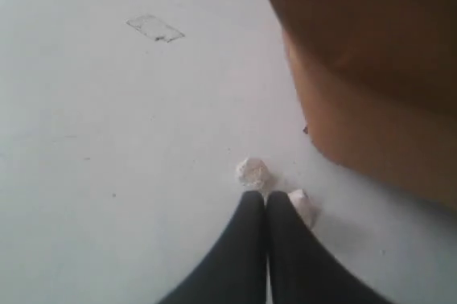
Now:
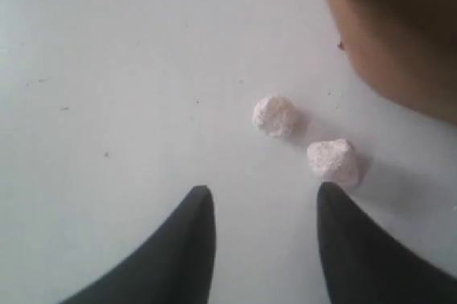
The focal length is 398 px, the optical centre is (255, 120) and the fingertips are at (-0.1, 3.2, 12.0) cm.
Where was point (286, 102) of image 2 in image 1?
[262, 162]
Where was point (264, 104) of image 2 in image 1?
[244, 161]
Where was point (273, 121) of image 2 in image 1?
[250, 174]
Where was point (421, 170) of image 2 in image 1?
[358, 221]
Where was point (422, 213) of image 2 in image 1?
[358, 251]
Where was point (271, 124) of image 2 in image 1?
[249, 176]
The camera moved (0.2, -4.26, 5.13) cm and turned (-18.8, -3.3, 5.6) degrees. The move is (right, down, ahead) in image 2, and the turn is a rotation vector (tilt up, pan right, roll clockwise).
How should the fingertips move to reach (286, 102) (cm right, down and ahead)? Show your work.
Same point in image 1: (262, 162)
Lens distortion: small
Corrected for the turn = (262, 162) rotated by (18.8, 3.3, -5.6) degrees = (283, 28)
Disparity in y = 28 − 102 = -74 px
Pixels from centre = 28 − 120 = -92 px
Depth = (focal length × move down − pixels from centre × move ahead) / disparity = (398 × (-4.26) − (-92) × 5.13) / (-74) = (-1695.48 − (-471.96)) / (-74) = -1223.52 / (-74) = 16.5 cm
Right of the camera = (x − centre x) × depth / focal length = (286 − 255) × 16.5 / 398 = 1.3 cm
Down from the camera = (y − centre y) × depth / focal length = (102 − 120) × 16.5 / 398 = -0.7 cm
From the fingertips = (right, down, depth) − fingertips = (1.3, -0.7, 16.5) − (-0.1, 3.2, 12.0) = (1.4, -3.9, 4.5) cm
Would the fingertips close on that exact spot? no
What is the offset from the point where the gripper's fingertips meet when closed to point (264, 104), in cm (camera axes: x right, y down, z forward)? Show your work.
Same point in image 1: (244, 161)
Lens distortion: small
Corrected for the turn = (244, 161) rotated by (18.8, 3.3, -5.6) degrees = (265, 29)
Disparity in y = 29 − 104 = -75 px
Pixels from centre = 29 − 120 = -91 px
Depth = (focal length × move down − pixels from centre × move ahead) / disparity = (398 × (-4.26) − (-91) × 5.13) / (-75) = (-1695.48 − (-466.83)) / (-75) = -1228.65 / (-75) = 16.4 cm
Right of the camera = (x − centre x) × depth / focal length = (264 − 255) × 16.4 / 398 = 0.4 cm
Down from the camera = (y − centre y) × depth / focal length = (104 − 120) × 16.4 / 398 = -0.7 cm
From the fingertips = (right, down, depth) − fingertips = (0.4, -0.7, 16.4) − (-0.1, 3.2, 12.0) = (0.5, -3.9, 4.4) cm
Would the fingertips close on that exact spot? no
